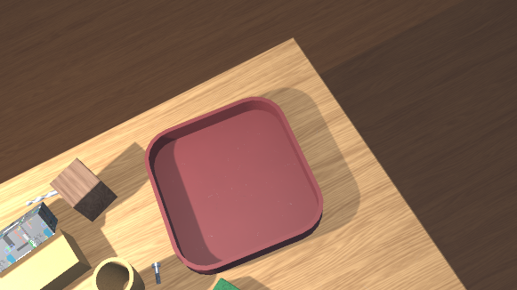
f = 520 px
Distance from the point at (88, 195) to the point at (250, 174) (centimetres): 21
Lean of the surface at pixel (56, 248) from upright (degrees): 90
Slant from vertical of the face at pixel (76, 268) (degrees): 1
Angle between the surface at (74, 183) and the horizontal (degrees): 0
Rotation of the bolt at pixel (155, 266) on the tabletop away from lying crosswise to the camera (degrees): 77
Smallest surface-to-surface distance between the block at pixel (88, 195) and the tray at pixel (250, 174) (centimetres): 5
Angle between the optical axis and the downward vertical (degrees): 25
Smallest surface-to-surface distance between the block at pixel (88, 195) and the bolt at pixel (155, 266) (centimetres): 10
